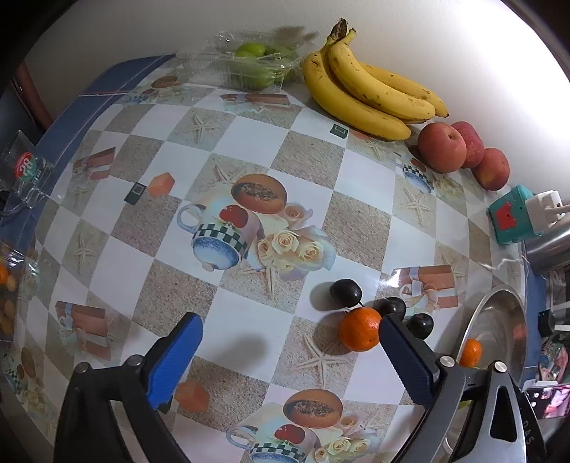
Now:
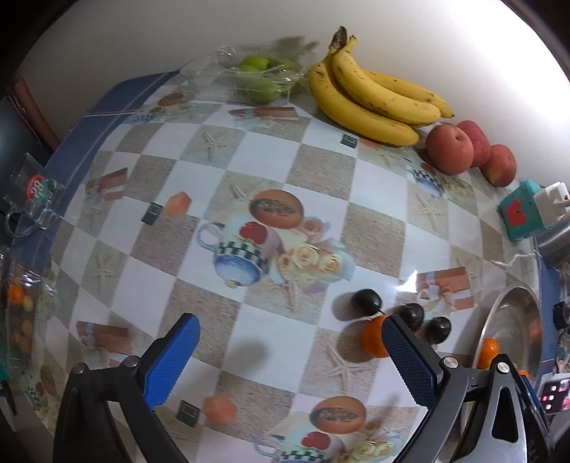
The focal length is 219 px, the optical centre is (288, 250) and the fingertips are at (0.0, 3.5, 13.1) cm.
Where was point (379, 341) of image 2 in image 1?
[358, 334]
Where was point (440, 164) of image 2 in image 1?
[430, 161]
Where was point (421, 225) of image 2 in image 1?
[408, 220]
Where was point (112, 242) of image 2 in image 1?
[94, 221]
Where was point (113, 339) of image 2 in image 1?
[90, 320]
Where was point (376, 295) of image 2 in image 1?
[356, 286]
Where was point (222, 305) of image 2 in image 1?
[198, 288]
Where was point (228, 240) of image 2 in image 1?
[208, 222]
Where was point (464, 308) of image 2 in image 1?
[448, 307]
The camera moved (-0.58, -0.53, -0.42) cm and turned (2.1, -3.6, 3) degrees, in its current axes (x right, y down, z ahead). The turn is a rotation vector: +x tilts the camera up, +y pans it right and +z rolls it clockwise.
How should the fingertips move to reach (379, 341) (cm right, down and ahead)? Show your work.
Match in image 1: (358, 334)
Lens distortion: too large to triangulate
Depth by eye ≈ 14.3 cm
Right of the camera ≈ 6.8 cm
Down from the camera ≈ 6.7 cm
Offset = (right, down, depth) − fingertips = (6.8, 6.7, 14.3) − (0.0, 3.5, 13.1) = (6.8, 3.2, 1.2) cm
Between the fingers? no
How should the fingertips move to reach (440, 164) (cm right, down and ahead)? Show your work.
Match in image 1: (430, 161)
Lens distortion: too large to triangulate
Depth by eye ≈ 22.3 cm
Right of the camera ≈ 20.1 cm
Down from the camera ≈ -11.4 cm
Offset = (right, down, depth) − fingertips = (20.1, -11.4, 22.3) − (0.0, 3.5, 13.1) = (20.1, -14.9, 9.2) cm
Between the fingers? no
